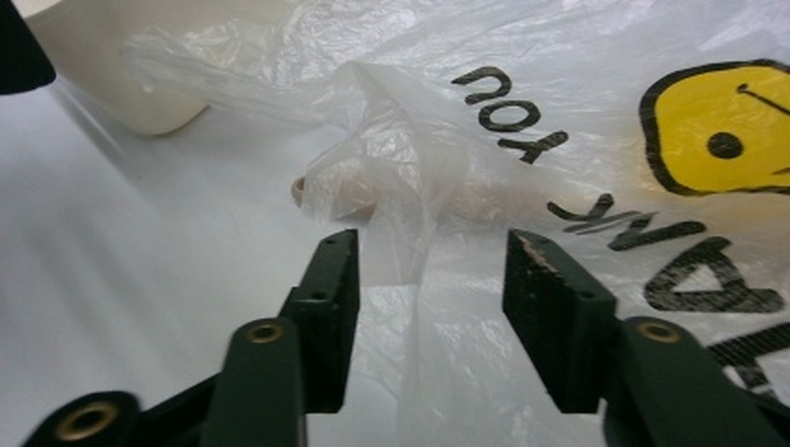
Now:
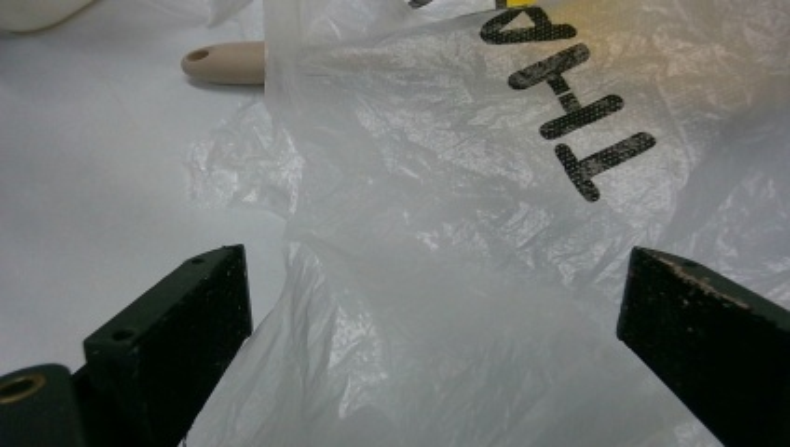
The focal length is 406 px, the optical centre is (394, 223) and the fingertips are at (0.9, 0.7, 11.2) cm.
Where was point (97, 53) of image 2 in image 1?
[215, 162]
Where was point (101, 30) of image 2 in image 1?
[218, 138]
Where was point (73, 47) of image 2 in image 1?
[197, 152]
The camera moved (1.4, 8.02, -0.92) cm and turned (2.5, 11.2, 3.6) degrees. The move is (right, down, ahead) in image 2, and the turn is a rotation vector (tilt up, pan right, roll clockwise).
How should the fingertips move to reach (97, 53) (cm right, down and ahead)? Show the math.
Match in image 1: (215, 162)
Lens distortion: small
With the camera's turn undone = (215, 162) rotated by (-2.5, -11.2, -3.6) degrees = (108, 189)
Parallax in y = 189 - 53 = 136 px
Pixels from centre = 189 - 223 = -34 px
Depth = (focal length · move down - pixels from centre · move ahead) / parallax = (406 · 8.02 - (-34) · (-0.92)) / 136 = (3256.12 - 31.28) / 136 = 3224.84 / 136 = 23.7 cm
Right of the camera ≈ -17.5 cm
Down from the camera ≈ -10.1 cm
Offset = (right, down, depth) - fingertips = (-17.5, -10.1, 23.7) - (0.9, 0.7, 11.2) = (-18.4, -10.8, 12.5) cm
Between the fingers? no
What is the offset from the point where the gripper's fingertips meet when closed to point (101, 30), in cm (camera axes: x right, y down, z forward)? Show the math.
Match in image 1: (218, 138)
Lens distortion: small
With the camera's turn undone = (218, 138) rotated by (-2.5, -11.2, -3.6) degrees = (110, 163)
Parallax in y = 163 - 30 = 133 px
Pixels from centre = 163 - 223 = -60 px
Depth = (focal length · move down - pixels from centre · move ahead) / parallax = (406 · 8.02 - (-60) · (-0.92)) / 133 = (3256.12 - 55.2) / 133 = 3200.92 / 133 = 24.1 cm
Right of the camera ≈ -17.6 cm
Down from the camera ≈ -11.6 cm
Offset = (right, down, depth) - fingertips = (-17.6, -11.6, 24.1) - (0.9, 0.7, 11.2) = (-18.5, -12.3, 12.9) cm
Between the fingers? no
